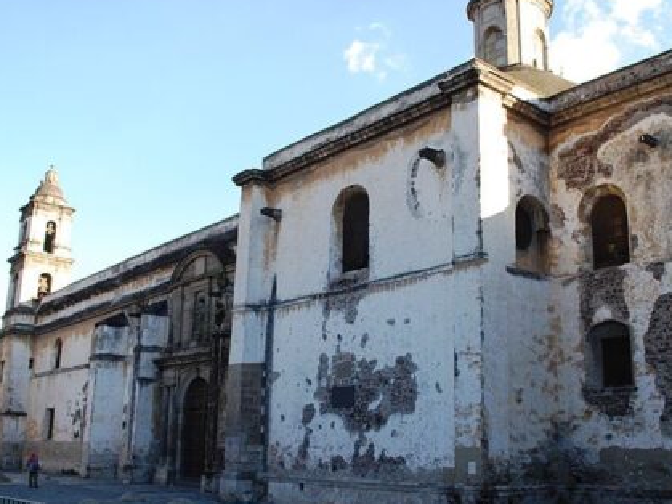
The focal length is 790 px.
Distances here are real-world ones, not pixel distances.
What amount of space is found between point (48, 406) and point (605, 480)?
25319 mm

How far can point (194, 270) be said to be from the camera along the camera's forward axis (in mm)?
23697

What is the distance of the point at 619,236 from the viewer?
13.9 meters

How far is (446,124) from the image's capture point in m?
14.9

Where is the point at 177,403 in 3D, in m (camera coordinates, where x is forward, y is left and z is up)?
(23.64, 4.73, -4.52)

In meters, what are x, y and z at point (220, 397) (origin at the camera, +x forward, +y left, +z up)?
(20.68, 3.01, -3.80)

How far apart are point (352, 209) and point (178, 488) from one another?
9997mm

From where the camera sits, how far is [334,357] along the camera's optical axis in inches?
637

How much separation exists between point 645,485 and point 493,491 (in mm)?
2526

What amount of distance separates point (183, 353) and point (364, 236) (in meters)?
8.88

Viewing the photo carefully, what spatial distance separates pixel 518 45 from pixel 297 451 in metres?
11.2

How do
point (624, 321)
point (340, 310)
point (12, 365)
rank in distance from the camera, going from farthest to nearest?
point (12, 365) > point (340, 310) > point (624, 321)

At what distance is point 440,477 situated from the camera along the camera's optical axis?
522 inches

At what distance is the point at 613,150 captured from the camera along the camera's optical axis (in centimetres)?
1413

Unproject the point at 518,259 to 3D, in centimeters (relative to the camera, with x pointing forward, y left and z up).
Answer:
(1454, -341, -13)

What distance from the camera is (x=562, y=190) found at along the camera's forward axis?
14931mm

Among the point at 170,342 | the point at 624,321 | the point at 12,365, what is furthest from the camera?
the point at 12,365

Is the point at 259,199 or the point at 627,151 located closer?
the point at 627,151

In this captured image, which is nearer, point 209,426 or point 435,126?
point 435,126

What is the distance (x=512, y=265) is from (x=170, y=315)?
13775 mm

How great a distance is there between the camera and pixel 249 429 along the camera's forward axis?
57.6ft

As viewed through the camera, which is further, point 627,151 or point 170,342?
point 170,342

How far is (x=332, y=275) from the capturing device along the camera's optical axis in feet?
55.4
